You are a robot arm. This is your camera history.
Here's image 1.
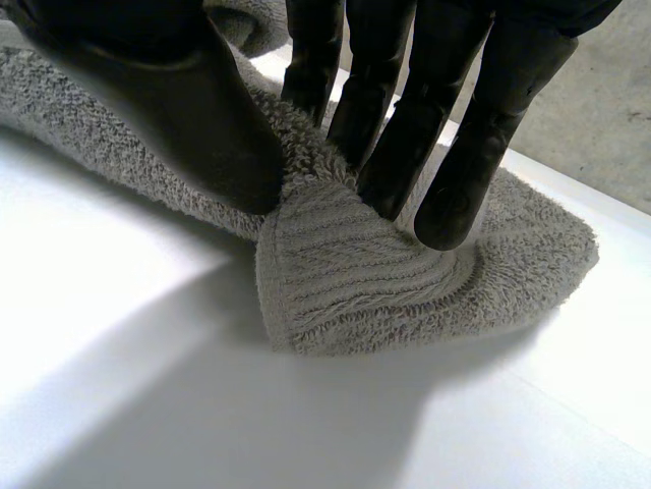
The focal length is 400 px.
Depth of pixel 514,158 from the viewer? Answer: Approximately 59.4 cm.
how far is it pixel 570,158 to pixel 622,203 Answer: Approximately 9.6 cm.
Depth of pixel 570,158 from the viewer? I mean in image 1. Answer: Approximately 59.2 cm.
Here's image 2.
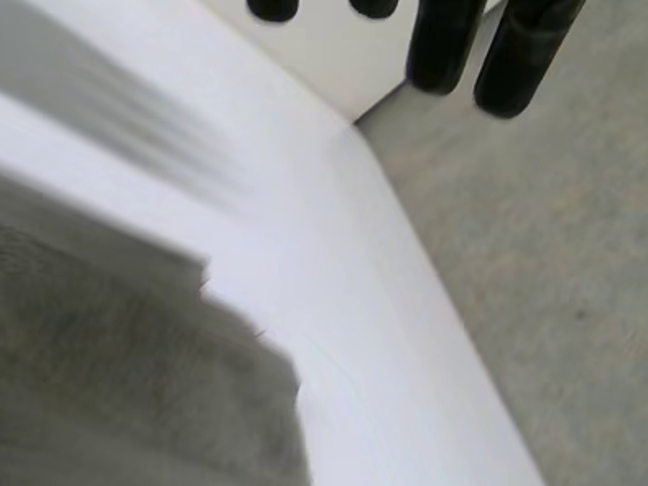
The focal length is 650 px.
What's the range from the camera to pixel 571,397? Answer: Approximately 59.0 cm.
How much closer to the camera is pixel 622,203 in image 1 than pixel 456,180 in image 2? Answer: 16.4 cm.
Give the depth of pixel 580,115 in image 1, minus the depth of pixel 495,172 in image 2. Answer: -14.4 cm.
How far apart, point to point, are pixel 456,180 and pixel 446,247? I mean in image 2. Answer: Approximately 7.9 cm.
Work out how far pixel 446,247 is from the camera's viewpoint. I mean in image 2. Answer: Approximately 71.5 cm.
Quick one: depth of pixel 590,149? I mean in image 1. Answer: Approximately 57.7 cm.
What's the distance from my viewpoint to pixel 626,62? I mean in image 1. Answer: Approximately 52.7 cm.
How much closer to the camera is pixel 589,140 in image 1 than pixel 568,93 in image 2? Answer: 11.9 cm.
